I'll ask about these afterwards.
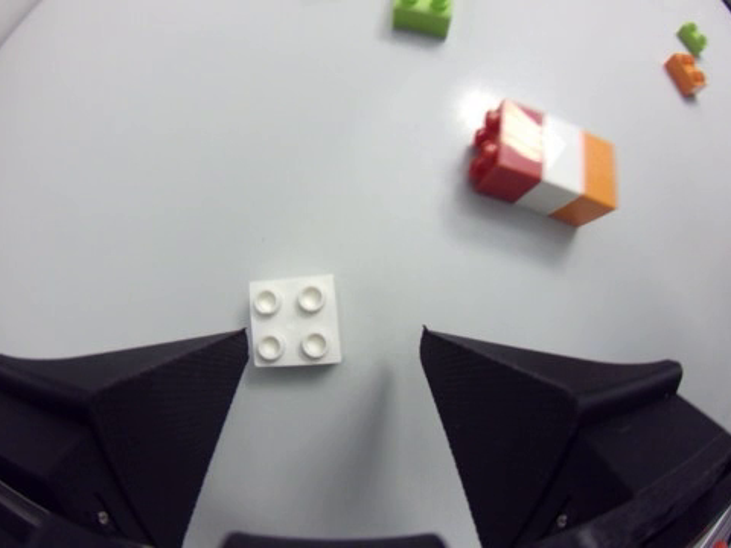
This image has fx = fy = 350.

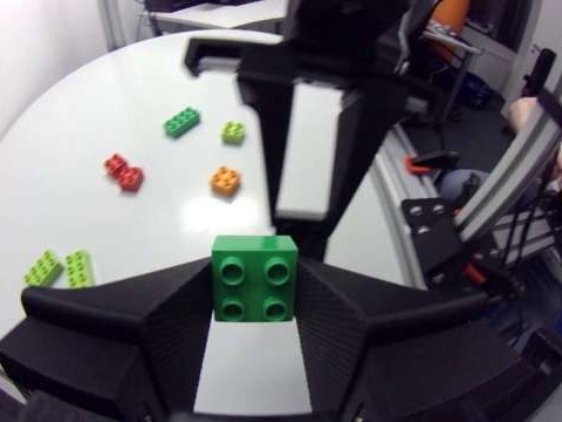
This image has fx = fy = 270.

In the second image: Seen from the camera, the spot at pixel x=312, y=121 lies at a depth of 0.460 m.
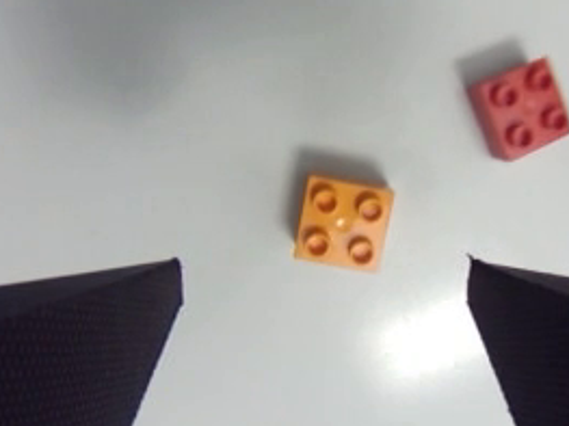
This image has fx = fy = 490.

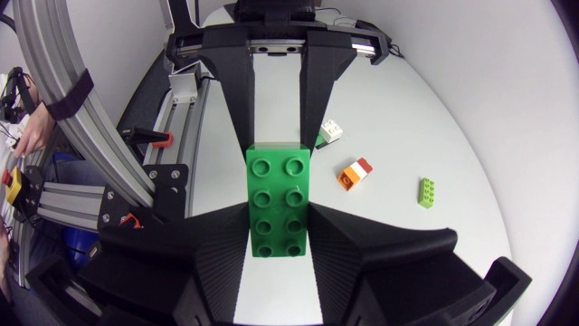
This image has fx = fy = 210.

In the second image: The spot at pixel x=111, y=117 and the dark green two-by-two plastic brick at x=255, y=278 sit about 0.525 m from each other.
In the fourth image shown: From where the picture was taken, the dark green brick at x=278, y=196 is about 0.101 m away.
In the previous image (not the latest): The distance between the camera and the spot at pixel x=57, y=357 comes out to 0.068 m.
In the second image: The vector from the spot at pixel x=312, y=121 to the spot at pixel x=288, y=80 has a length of 0.360 m.
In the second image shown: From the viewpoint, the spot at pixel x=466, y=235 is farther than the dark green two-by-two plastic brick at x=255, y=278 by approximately 0.126 m.
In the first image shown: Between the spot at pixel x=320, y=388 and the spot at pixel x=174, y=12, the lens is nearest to the spot at pixel x=320, y=388.
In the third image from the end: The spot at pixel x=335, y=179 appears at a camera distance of 0.153 m.
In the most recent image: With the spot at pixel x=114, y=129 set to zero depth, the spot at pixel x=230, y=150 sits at 0.246 m.
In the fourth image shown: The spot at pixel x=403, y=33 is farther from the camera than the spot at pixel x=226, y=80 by 0.698 m.
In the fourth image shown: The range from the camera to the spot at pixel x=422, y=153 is 0.447 m.
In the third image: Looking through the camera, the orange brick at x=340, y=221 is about 0.176 m away.
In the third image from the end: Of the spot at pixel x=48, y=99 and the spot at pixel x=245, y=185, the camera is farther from the spot at pixel x=48, y=99.
